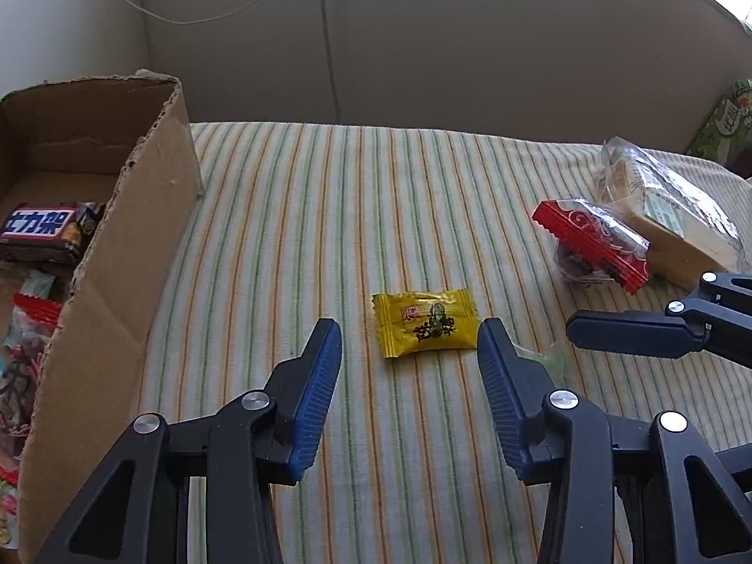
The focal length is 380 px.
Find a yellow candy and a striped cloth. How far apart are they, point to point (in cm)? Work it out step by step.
Yellow candy: pixel (411, 320), depth ≈ 14.8 cm
Striped cloth: pixel (408, 521), depth ≈ 10.5 cm
Difference across the image ≈ 6.7 cm
Depth difference = 14.8 - 10.5 = 4.3 cm
Distance = √(difference across the image² + depth difference²) = √(6.7² + 4.3²) = 8.0 cm
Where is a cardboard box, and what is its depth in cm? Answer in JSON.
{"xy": [113, 142], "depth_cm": 16.0}
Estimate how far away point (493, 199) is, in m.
0.21
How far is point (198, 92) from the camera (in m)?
0.53
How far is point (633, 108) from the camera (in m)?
0.67
